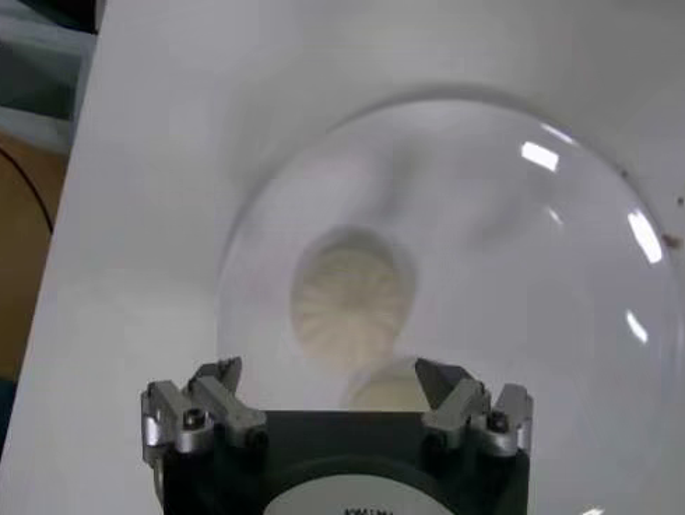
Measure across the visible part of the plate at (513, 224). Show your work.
Physical size ≈ 31.2 cm
Edge pixels: (250, 205), (678, 370)
Apparent size = √((678 - 250)² + (370 - 205)²) = 459 px
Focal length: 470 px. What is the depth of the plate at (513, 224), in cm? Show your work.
Depth = focal length · physical size / apparent size = 470 · 31.2 / 459 = 31.9 cm
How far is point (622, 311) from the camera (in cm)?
32.0
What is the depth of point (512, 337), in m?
0.33
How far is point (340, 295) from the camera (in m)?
0.30
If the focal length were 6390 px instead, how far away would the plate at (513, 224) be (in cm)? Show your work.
Depth = focal length · physical size / apparent size = 6390 · 31.2 / 459 = 434.4 cm
